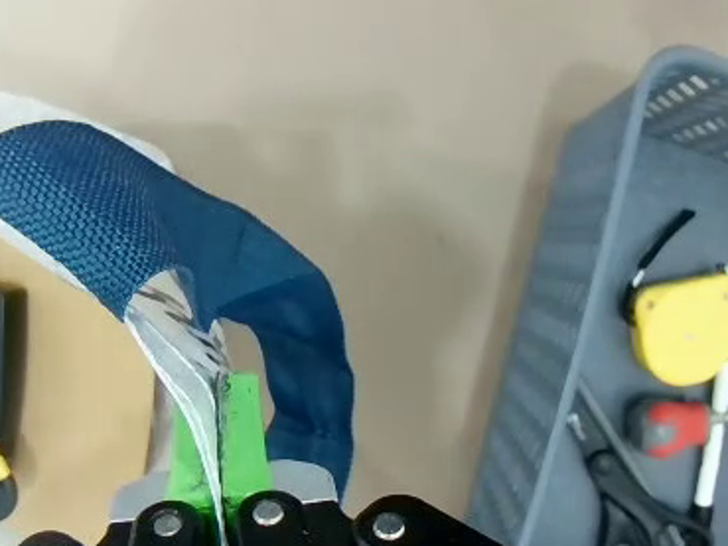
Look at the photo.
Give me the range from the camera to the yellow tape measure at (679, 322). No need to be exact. 13 in
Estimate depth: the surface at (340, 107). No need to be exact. 13 in
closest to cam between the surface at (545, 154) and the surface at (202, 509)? the surface at (202, 509)
